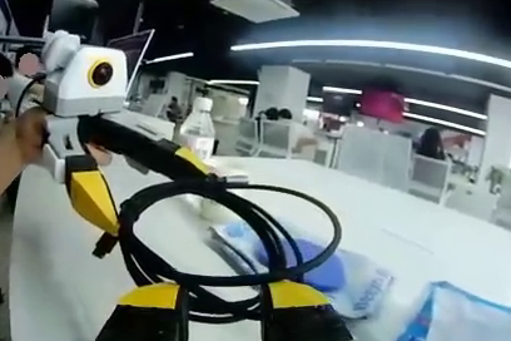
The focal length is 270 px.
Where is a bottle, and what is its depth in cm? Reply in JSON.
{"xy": [197, 133], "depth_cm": 44.1}
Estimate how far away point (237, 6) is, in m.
3.38
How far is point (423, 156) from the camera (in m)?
2.09
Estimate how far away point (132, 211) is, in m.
0.17
